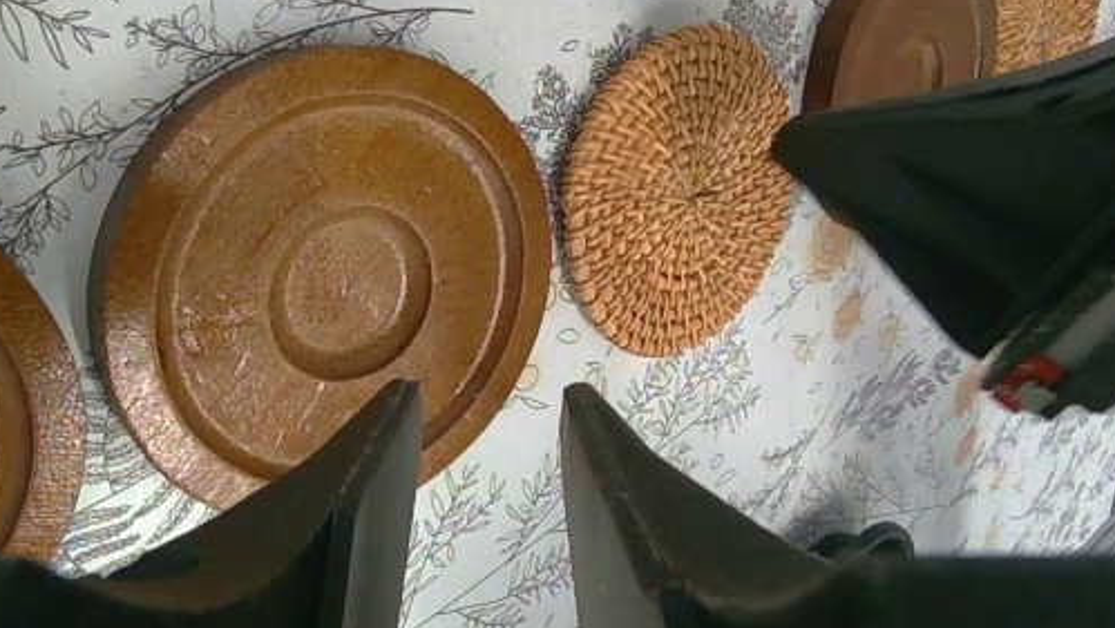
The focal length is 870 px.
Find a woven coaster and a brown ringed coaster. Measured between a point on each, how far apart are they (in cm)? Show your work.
Woven coaster: at (673, 191), depth ~ 25.3 cm
Brown ringed coaster: at (908, 23), depth ~ 29.9 cm
Difference in the image plane ~ 11.0 cm
Depth difference = 29.9 - 25.3 = 4.6 cm
Straight-line distance = sqrt(difference in the image plane**2 + depth difference**2) = sqrt(11.0**2 + 4.6**2) = 11.9 cm
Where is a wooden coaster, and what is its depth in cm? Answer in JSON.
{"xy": [327, 231], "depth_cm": 18.9}
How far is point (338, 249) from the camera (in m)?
0.192
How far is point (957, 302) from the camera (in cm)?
21.9
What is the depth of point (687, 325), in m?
0.272
